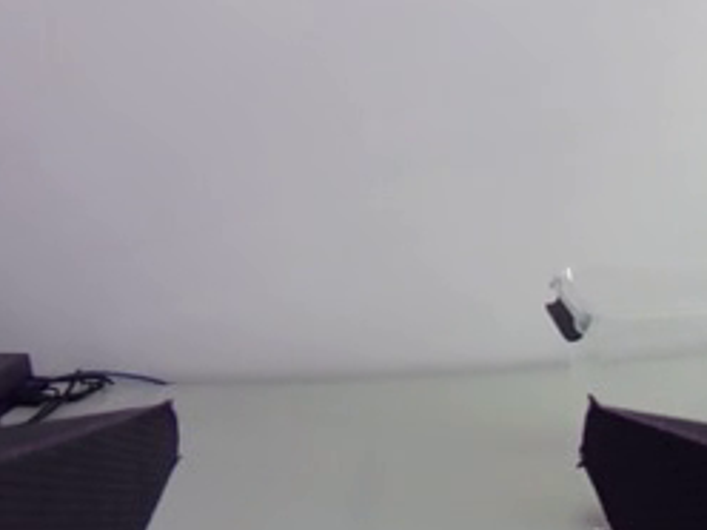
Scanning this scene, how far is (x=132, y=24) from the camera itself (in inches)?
30.31

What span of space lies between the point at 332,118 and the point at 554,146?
0.912 feet

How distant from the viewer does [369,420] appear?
69.9 centimetres

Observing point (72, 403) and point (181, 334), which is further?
point (181, 334)

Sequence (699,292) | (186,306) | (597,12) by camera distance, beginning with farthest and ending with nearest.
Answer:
1. (186,306)
2. (597,12)
3. (699,292)

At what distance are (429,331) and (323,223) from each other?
193mm

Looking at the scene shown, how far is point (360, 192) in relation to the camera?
0.794 metres

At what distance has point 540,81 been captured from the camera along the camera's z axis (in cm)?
75.1

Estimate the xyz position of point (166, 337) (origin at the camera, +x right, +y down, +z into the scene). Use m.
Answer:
(-0.254, 0.099, 0.849)

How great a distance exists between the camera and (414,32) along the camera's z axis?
2.465 ft

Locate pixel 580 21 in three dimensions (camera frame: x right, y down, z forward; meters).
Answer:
(0.282, -0.305, 0.733)

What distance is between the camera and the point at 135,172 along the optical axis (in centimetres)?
80.8

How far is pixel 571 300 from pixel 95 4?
69.8 cm

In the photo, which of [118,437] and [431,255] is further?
[431,255]

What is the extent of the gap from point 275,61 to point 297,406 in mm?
421

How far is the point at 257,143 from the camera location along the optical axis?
2.595ft

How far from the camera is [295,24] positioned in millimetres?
759

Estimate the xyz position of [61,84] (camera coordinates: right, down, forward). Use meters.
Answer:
(-0.398, -0.243, 0.791)

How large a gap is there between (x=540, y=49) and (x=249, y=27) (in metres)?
0.363

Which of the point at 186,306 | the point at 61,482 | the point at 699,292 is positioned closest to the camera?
the point at 61,482

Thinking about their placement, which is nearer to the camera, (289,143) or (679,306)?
(679,306)

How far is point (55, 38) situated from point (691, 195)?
2.883 ft

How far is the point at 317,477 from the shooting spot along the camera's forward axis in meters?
0.571
